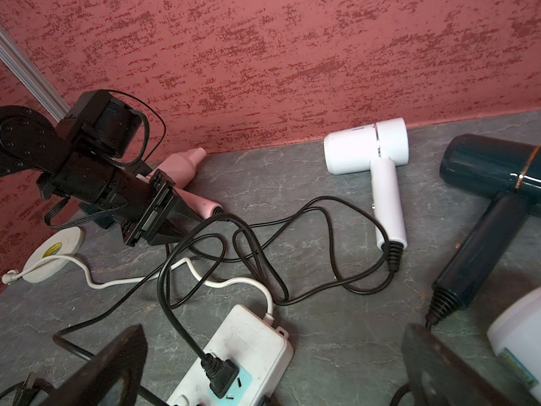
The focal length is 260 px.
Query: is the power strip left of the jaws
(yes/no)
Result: Yes.
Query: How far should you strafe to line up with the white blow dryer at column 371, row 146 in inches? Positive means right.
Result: 5.5
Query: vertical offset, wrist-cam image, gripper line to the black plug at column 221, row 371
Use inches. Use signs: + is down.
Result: 6.1
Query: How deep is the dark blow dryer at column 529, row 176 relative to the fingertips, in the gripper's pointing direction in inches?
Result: 7.2
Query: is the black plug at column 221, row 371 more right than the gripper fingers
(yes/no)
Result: No.
